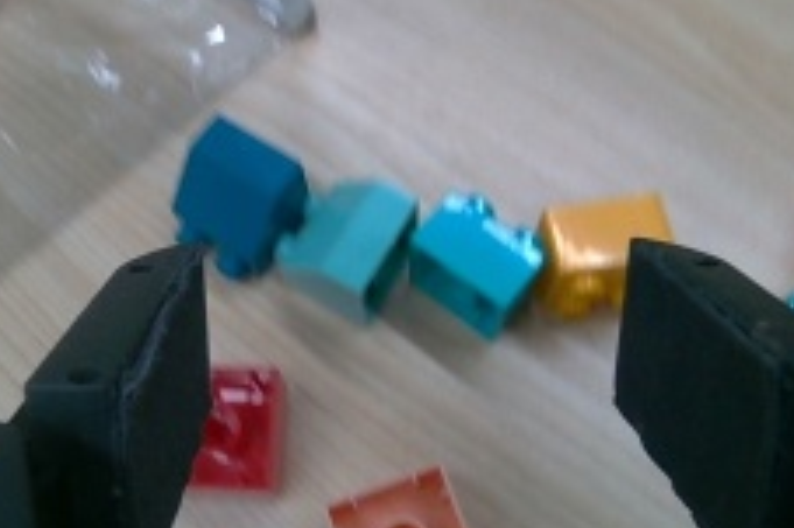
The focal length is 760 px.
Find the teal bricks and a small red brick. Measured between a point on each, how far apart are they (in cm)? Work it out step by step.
Teal bricks: pixel (473, 260), depth ≈ 19.7 cm
Small red brick: pixel (239, 424), depth ≈ 19.5 cm
Difference across the image ≈ 7.4 cm
Depth difference = 19.7 − 19.5 = 0.2 cm
Distance = √(difference across the image² + depth difference²) = √(7.4² + 0.2²) = 7.4 cm
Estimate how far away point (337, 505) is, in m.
0.182
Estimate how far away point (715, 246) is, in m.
0.227
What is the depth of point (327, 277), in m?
0.201
